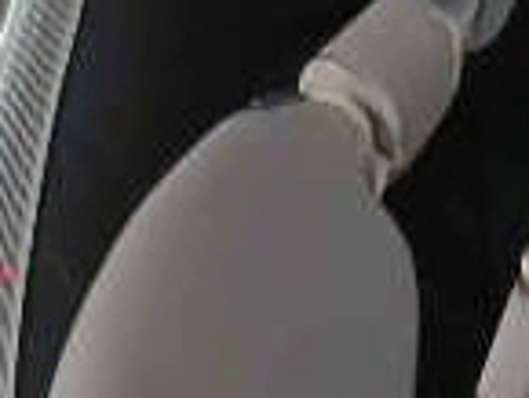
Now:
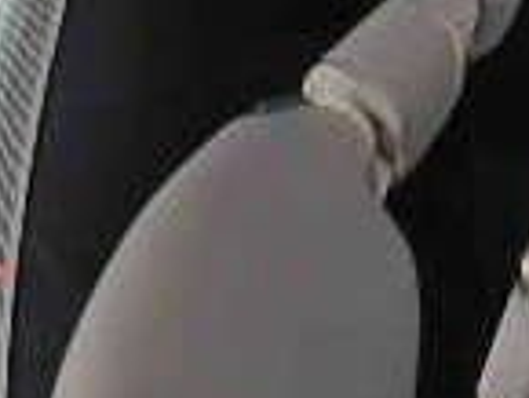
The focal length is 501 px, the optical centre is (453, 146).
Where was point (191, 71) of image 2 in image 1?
[205, 85]
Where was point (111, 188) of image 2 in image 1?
[122, 198]
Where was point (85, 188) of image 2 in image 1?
[96, 196]
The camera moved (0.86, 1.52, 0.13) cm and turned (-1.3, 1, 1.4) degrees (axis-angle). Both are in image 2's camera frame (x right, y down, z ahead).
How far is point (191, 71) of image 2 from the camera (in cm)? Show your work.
In image 1: (205, 85)
Lens distortion: too large to triangulate
Estimated depth ≈ 99.5 cm
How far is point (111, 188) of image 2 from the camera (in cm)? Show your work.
In image 1: (122, 198)
Lens distortion: too large to triangulate
Estimated depth ≈ 105.1 cm
